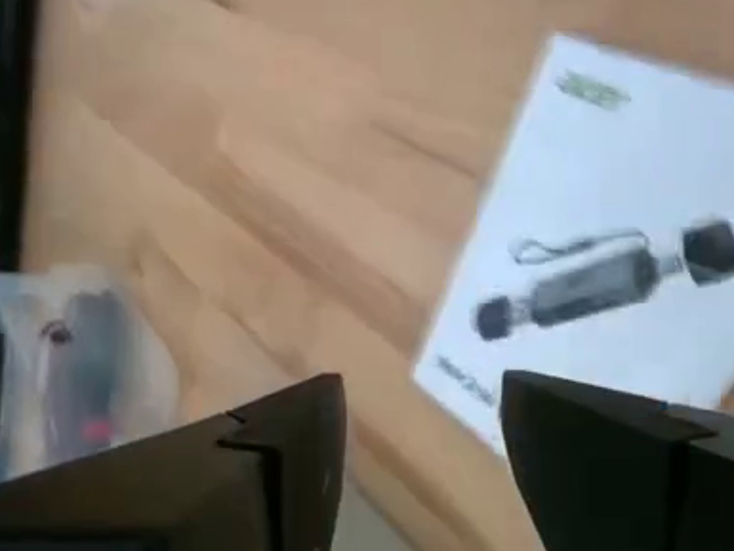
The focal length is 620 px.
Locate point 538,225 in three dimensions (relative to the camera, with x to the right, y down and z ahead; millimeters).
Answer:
(48, -14, 174)

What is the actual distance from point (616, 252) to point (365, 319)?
112 millimetres

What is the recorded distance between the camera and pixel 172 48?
1.097ft

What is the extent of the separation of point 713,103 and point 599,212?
3.6 cm

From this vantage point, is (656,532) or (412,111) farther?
(412,111)

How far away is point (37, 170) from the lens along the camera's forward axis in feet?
1.636

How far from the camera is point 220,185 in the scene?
0.312 m

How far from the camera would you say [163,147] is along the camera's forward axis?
1.149 ft

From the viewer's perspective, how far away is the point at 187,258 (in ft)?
1.120

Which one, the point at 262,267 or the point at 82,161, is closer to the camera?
the point at 262,267

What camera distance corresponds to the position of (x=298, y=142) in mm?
267

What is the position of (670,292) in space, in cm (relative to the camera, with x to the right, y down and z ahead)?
(7.3, 0.4, 15.0)

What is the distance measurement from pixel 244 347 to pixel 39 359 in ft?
0.460

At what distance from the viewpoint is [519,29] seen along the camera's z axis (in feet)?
0.623

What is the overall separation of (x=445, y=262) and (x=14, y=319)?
281 millimetres

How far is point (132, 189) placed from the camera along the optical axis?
38.2 cm

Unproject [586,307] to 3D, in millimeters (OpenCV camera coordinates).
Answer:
(58, 9, 165)

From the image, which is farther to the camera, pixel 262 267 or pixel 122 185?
pixel 122 185

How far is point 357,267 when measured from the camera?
0.812 ft

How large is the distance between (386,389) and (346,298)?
0.134ft

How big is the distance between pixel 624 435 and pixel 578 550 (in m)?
0.021

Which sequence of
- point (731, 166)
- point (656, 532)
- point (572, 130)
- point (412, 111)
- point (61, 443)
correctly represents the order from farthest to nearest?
point (61, 443) → point (412, 111) → point (572, 130) → point (731, 166) → point (656, 532)

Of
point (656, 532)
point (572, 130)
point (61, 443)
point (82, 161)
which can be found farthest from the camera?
point (82, 161)
